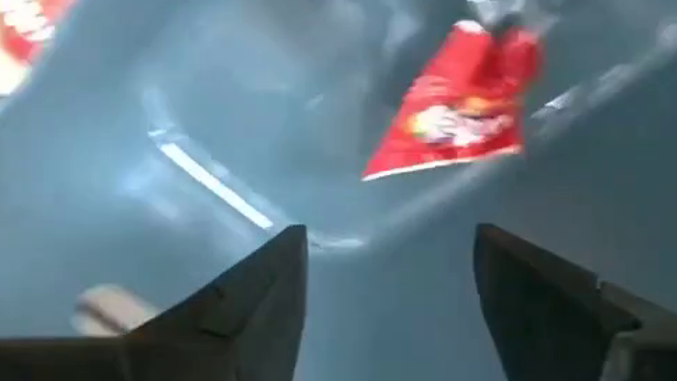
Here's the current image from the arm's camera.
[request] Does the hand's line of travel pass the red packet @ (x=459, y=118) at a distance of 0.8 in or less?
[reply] no
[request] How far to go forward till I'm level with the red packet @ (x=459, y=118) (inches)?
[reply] 3.3 in
